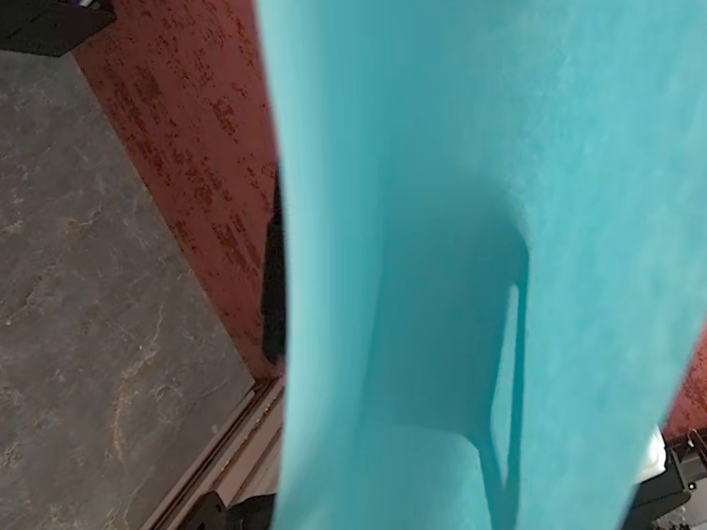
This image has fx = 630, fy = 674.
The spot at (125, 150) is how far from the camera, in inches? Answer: 33.1 in.
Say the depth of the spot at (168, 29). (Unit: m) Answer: 0.793 m.
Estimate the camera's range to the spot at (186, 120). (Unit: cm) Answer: 82.3 cm.
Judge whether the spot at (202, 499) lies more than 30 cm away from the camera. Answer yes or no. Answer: Yes.
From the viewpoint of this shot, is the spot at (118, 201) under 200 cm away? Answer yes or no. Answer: Yes.
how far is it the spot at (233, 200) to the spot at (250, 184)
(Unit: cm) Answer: 3.1 cm.
